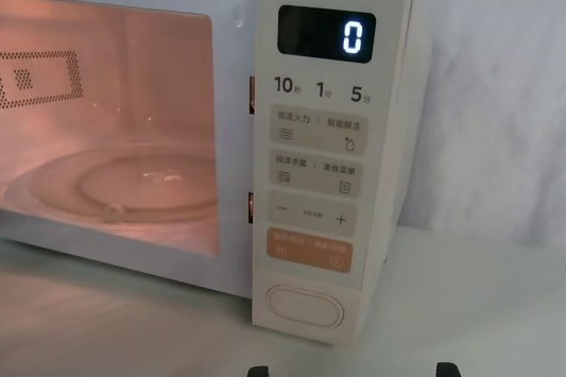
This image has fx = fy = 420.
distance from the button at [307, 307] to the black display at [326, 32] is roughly 175 mm
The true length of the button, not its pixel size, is 56 mm.
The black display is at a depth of 217 mm.
